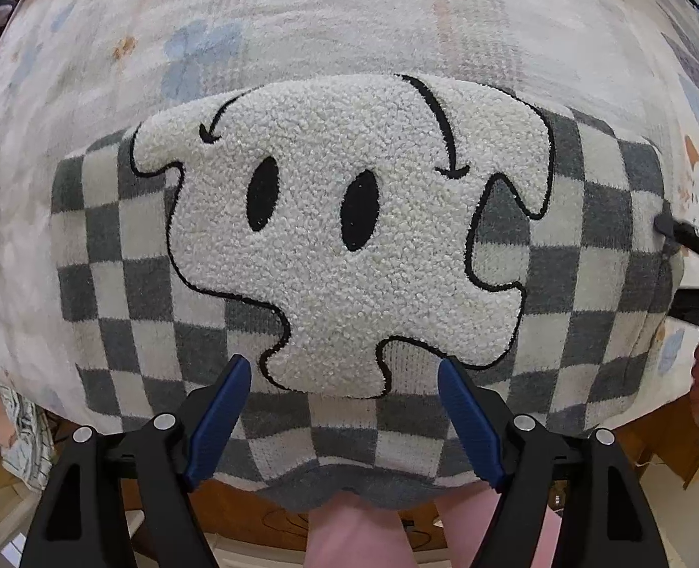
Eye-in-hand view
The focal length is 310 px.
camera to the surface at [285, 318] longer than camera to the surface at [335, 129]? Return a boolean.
True
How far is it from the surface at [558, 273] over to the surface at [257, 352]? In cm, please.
About 19.3 cm
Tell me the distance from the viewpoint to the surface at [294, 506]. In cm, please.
About 21.7 cm
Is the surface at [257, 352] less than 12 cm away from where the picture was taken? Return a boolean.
False
